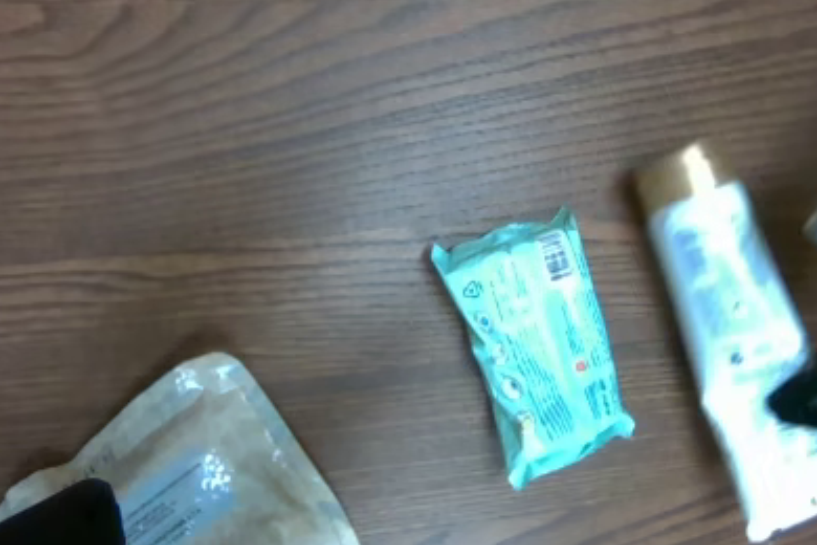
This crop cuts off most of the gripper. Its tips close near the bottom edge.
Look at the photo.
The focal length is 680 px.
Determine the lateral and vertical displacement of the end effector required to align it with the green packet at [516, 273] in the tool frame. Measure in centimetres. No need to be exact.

2 right / 8 down

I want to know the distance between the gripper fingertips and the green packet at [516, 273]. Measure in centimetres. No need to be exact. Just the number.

25

